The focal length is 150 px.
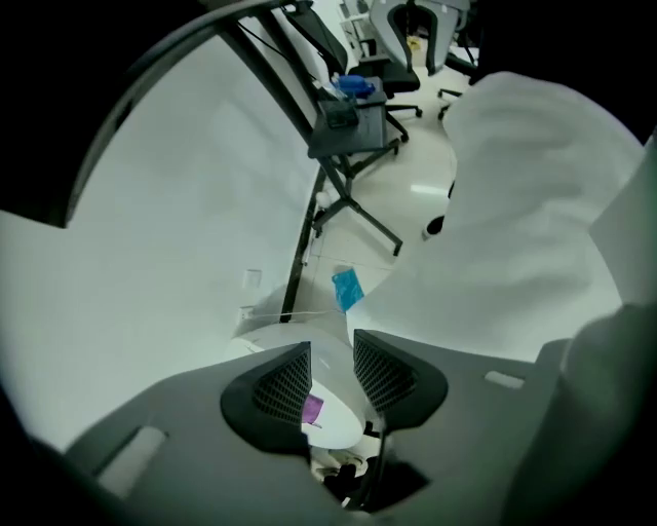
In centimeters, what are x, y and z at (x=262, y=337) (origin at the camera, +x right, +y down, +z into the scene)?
(-28.9, 33.1, 57.9)

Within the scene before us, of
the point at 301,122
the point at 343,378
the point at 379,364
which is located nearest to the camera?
the point at 379,364

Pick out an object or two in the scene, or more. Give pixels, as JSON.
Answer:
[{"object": "cloth", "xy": [534, 227]}]

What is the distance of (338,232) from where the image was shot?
1001 millimetres

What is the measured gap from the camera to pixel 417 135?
2.927ft

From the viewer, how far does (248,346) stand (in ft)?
1.692

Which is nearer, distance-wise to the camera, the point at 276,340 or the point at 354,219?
the point at 276,340

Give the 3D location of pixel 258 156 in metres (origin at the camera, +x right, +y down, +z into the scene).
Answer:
(-0.329, -0.461, 0.589)

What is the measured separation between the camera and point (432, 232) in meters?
0.766

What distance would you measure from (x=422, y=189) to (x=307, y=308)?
1.074 metres

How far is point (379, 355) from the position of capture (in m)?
0.079

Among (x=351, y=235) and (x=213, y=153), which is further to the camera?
(x=351, y=235)

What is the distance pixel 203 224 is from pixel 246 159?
32.7 cm

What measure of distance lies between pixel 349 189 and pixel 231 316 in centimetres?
93.5

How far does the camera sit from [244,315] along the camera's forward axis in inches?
26.67

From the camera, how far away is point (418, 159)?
34.45 inches

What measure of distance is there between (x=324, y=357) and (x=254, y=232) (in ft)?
2.119

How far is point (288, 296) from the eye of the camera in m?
0.978
